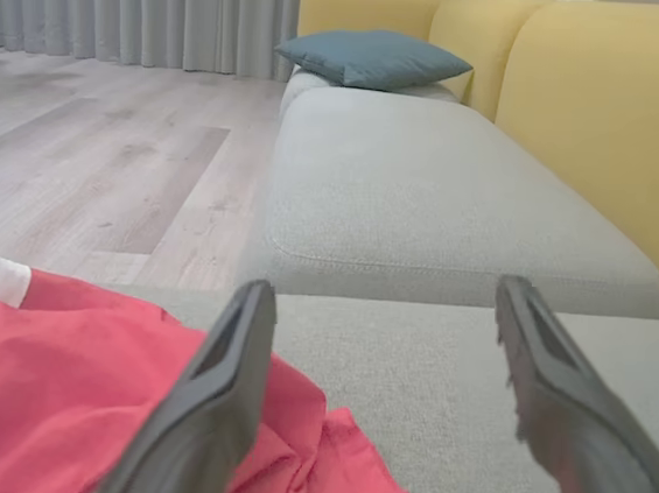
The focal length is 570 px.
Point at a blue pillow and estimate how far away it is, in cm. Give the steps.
Pixel: (374, 60)
Endpoints: (291, 60), (463, 60)
Apparent span = 463 − 291 = 172 px
Real span ≈ 55.8 cm
Distance = focal length × real span ÷ apparent span = 570 × 55.8 ÷ 172 = 184.9 cm
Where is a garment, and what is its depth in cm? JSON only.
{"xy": [42, 368], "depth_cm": 25.4}
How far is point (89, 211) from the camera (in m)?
1.477
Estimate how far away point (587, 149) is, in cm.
110.2
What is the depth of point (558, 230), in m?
0.782
